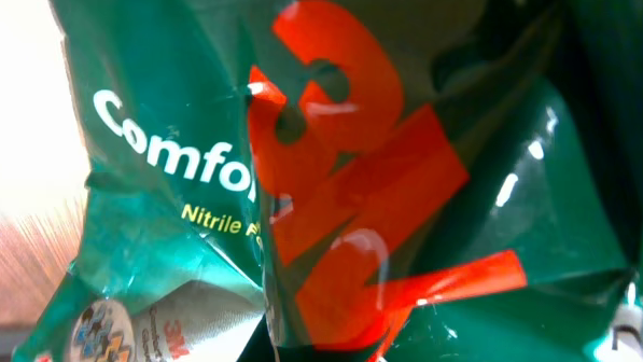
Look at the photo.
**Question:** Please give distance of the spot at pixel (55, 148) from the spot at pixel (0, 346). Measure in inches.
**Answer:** About 14.3 in apart.

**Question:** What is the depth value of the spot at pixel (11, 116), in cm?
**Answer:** Estimated at 16.6 cm.

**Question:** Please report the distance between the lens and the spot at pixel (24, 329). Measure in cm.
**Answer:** Its depth is about 39.7 cm.

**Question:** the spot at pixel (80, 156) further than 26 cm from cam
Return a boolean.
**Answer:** false

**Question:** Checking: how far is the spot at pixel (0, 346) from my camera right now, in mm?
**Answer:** The camera is 384 mm from the spot at pixel (0, 346).

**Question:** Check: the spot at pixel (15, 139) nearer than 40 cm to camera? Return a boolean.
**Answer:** true

